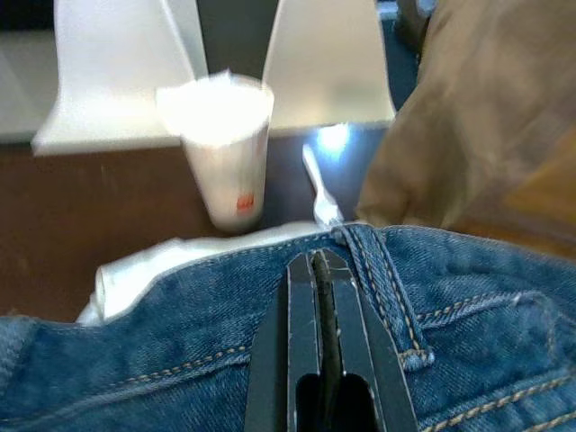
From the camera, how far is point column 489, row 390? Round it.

I'd estimate 10 cm.

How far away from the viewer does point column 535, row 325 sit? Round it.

11 cm, roughly.

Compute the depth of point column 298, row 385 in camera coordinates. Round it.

The depth is 6 cm.

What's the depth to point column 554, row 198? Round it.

Around 18 cm.

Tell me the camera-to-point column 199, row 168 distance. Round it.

That's 32 cm.

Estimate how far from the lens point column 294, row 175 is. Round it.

The camera is 44 cm from point column 294, row 175.

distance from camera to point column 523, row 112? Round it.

The camera is 16 cm from point column 523, row 112.

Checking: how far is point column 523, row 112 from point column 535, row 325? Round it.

Straight line: 9 cm.

